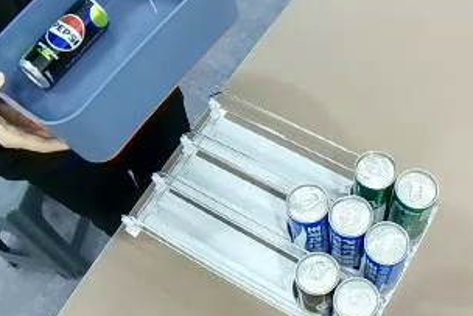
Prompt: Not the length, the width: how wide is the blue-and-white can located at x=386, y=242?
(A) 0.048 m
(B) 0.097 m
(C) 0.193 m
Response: A

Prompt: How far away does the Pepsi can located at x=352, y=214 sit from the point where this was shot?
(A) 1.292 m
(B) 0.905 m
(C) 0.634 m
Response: C

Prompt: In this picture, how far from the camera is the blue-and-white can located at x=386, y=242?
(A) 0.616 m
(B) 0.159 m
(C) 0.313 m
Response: A

